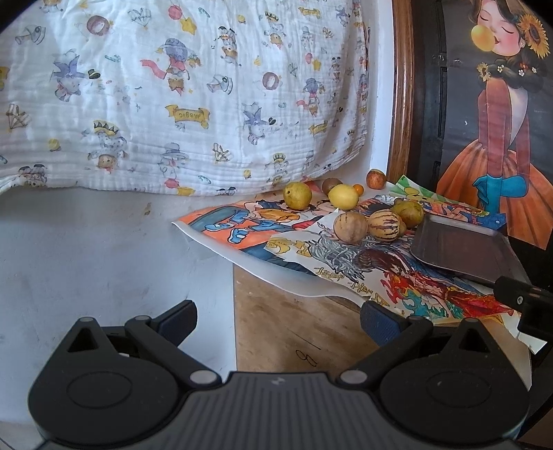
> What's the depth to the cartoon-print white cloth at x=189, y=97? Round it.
approximately 31 centimeters
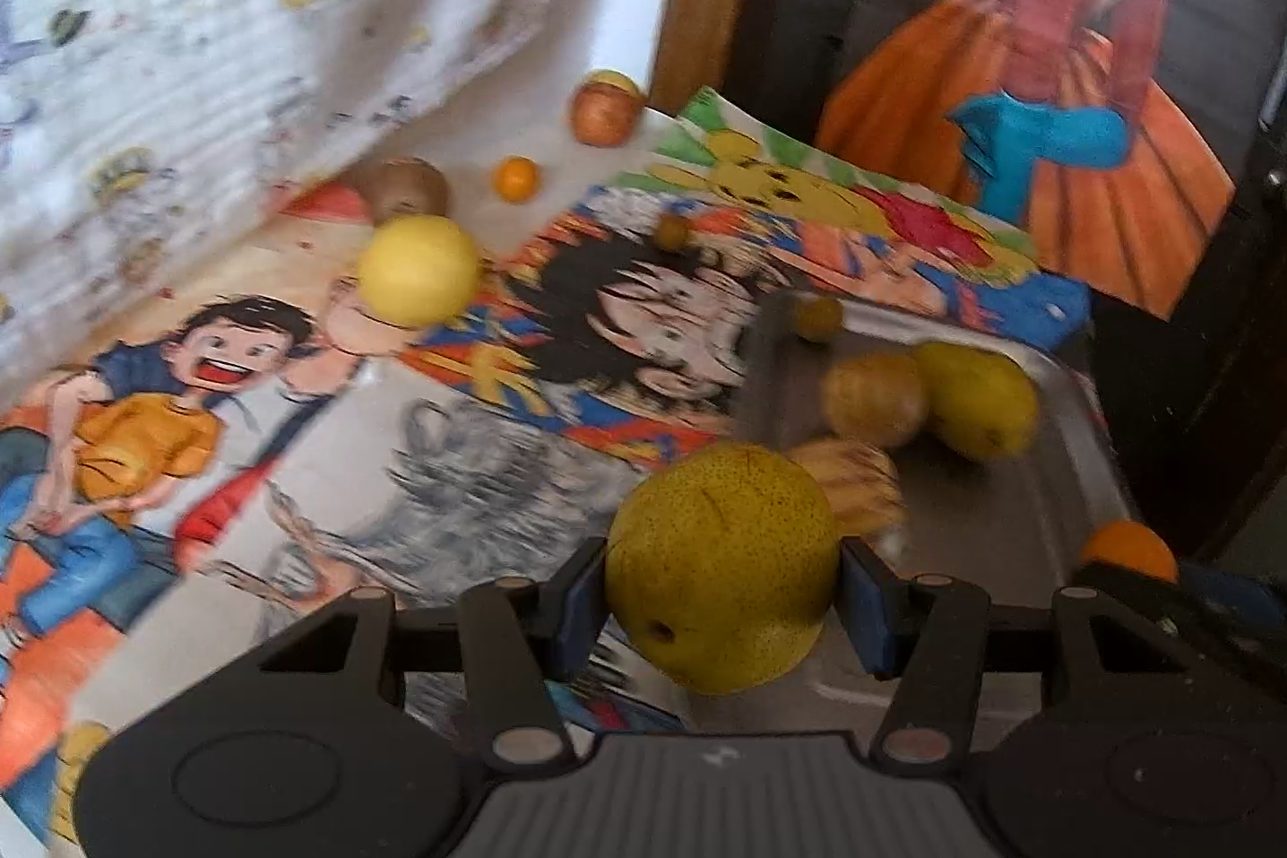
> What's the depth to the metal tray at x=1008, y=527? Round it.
approximately 28 centimeters
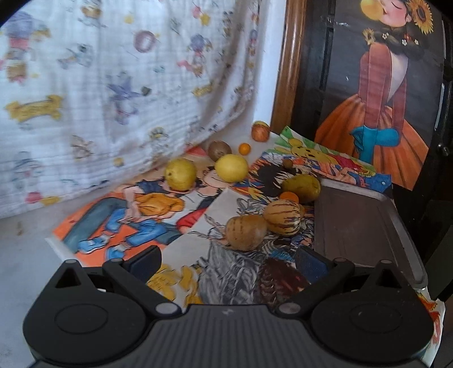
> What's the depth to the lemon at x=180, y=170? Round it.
approximately 32 centimeters
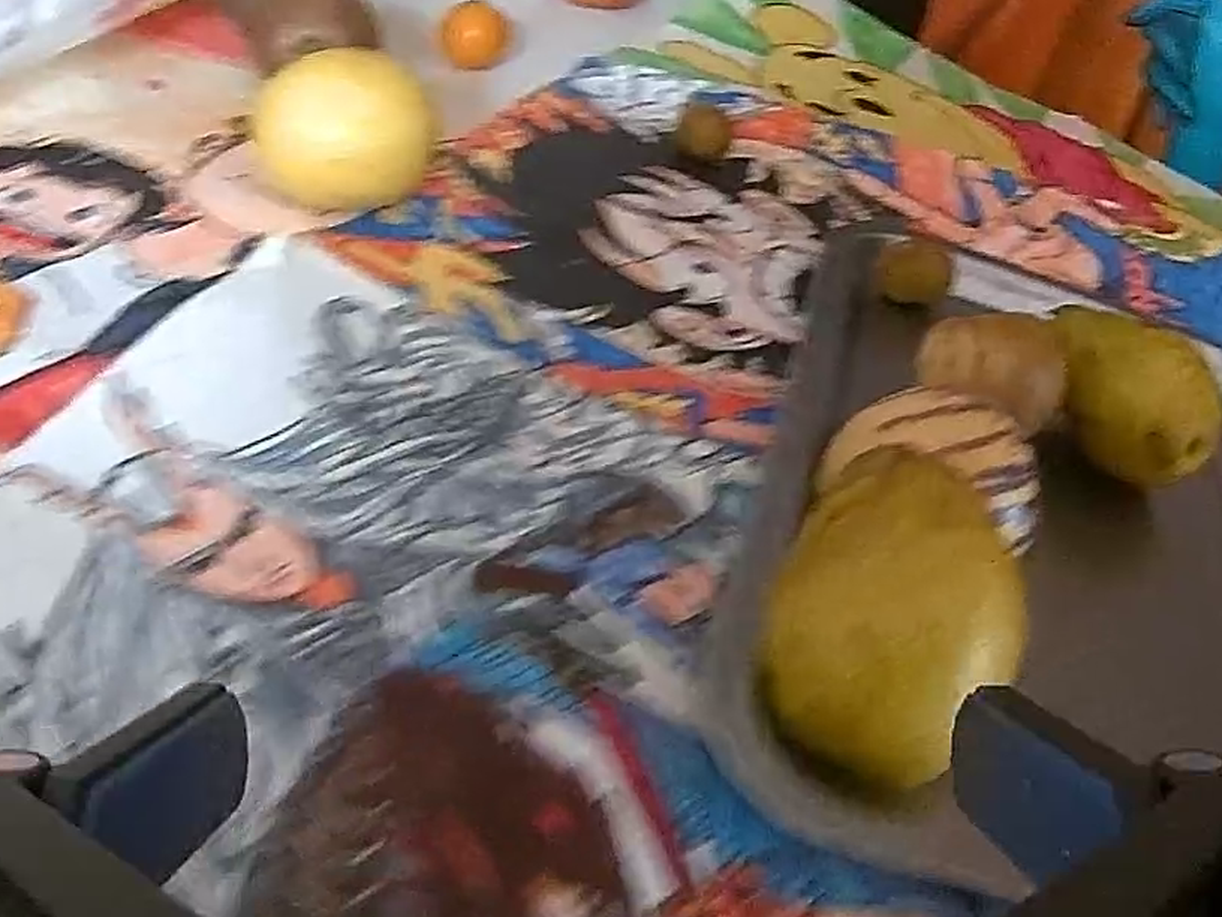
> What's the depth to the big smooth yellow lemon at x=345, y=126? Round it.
approximately 33 centimeters
